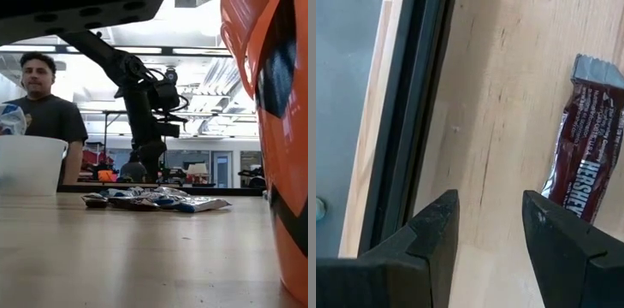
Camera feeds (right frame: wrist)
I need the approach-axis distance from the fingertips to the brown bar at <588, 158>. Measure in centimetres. Looks like 2.1 cm.
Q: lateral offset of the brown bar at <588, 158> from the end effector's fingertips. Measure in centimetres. 4.4 cm to the right, more or less.
